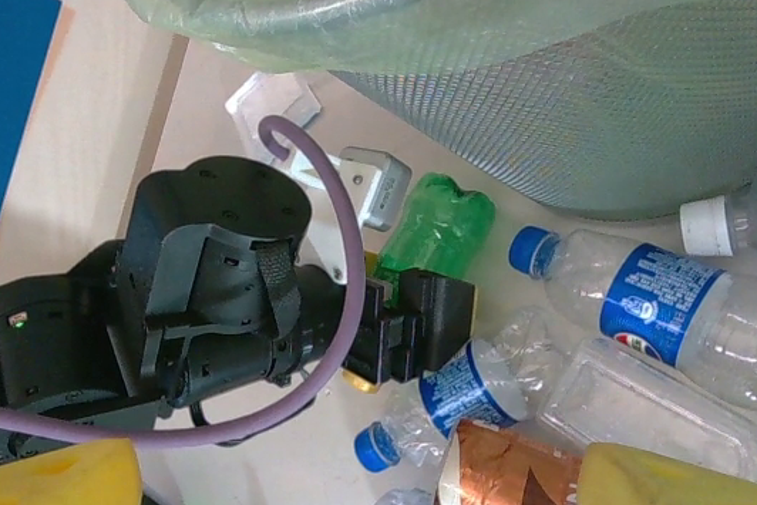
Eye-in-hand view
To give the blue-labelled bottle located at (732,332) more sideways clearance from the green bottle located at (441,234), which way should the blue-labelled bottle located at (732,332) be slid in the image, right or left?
right
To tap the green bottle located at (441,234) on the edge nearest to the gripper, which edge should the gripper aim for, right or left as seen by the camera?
left
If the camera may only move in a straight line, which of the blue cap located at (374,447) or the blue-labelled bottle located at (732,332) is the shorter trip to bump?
the blue-labelled bottle
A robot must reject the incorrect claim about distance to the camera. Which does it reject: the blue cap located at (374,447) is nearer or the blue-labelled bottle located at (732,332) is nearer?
the blue cap is nearer
